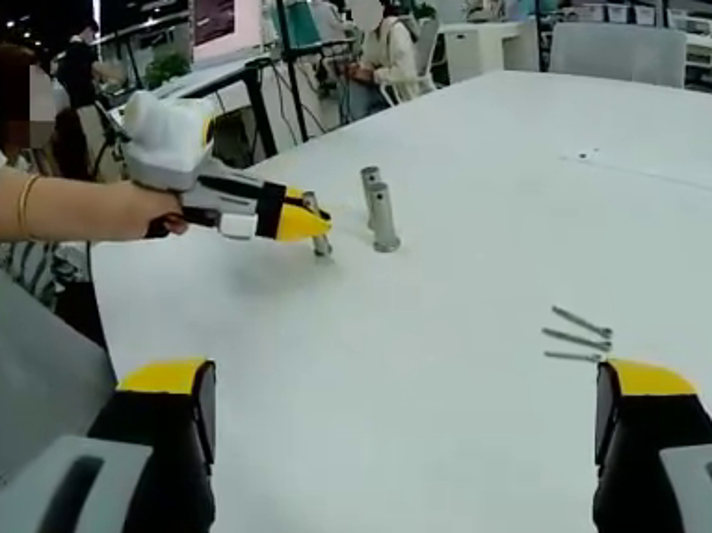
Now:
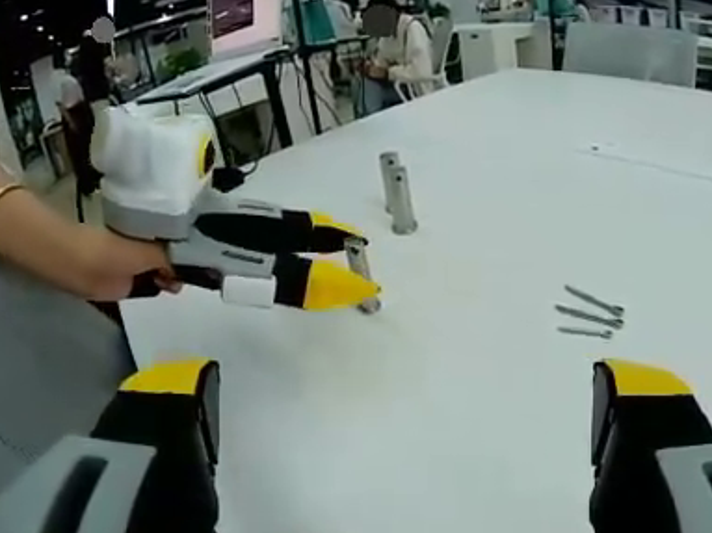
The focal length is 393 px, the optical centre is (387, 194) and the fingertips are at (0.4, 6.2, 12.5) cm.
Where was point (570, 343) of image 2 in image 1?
[558, 367]
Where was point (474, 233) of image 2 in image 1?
[459, 249]
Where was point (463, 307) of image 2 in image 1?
[448, 328]
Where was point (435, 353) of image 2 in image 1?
[421, 375]
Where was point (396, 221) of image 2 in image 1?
[378, 239]
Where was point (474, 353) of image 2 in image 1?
[460, 377]
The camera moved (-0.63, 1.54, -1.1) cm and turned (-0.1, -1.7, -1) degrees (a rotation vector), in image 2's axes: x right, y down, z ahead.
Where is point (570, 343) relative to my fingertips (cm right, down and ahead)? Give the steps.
Same point in image 1: (558, 367)
Lens distortion: too large to triangulate
Estimated depth ≈ 22.5 cm
Right of the camera ≈ 12.0 cm
Down from the camera ≈ 9.8 cm
From the fingertips = (right, down, depth) - fingertips = (12.0, 9.8, 22.5) - (0.4, 6.2, 12.5) = (11.6, 3.6, 10.0) cm
If I closed now, would that point be between the fingertips? no
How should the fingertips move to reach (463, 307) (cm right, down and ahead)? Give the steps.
Same point in image 1: (448, 328)
Lens distortion: too large to triangulate
Estimated depth ≈ 27.8 cm
Right of the camera ≈ 5.6 cm
Down from the camera ≈ 8.3 cm
From the fingertips = (right, down, depth) - fingertips = (5.6, 8.3, 27.8) - (0.4, 6.2, 12.5) = (5.2, 2.1, 15.3) cm
If I closed now, would that point be between the fingertips? no
